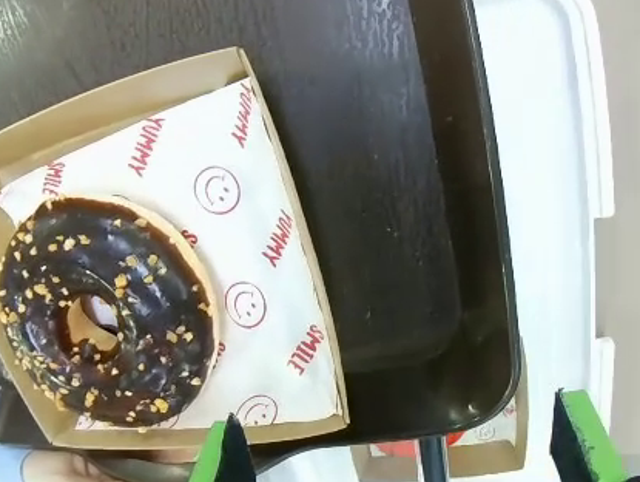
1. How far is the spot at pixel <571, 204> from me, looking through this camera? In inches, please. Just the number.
14.9
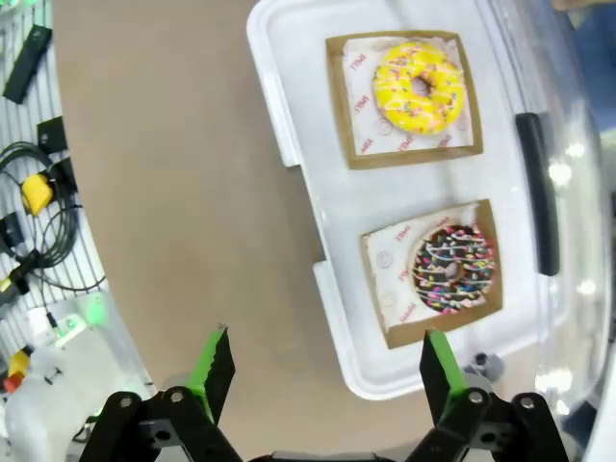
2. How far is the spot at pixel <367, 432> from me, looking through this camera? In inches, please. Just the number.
16.3
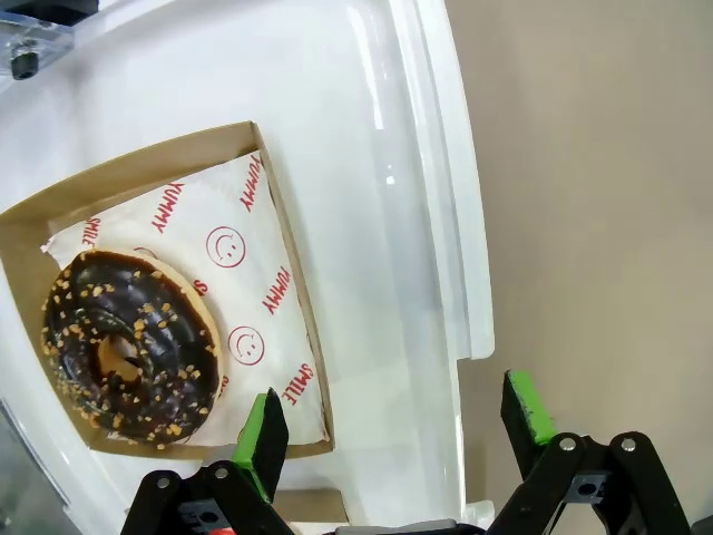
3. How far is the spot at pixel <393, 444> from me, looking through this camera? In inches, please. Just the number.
7.5
